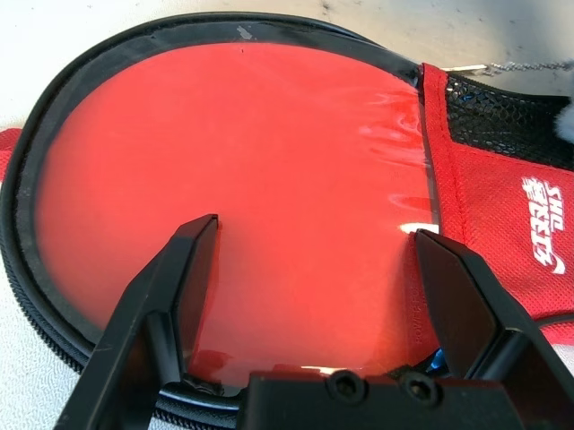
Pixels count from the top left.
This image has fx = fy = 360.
(1) Quick one: depth of pixel 352,288?
Solution: 12.3 cm
(2) Quick sanity check: pixel 465,193 more than 7 cm out from the camera? (Y/N)
Solution: Y
(3) At what distance from the camera does the paddle at 233,188 appear?
Solution: 13.3 cm
(4) What's the camera depth reading for pixel 368,145?
Solution: 15.2 cm
(5) How much distance separates the camera from pixel 117,194?
Solution: 12.5 cm
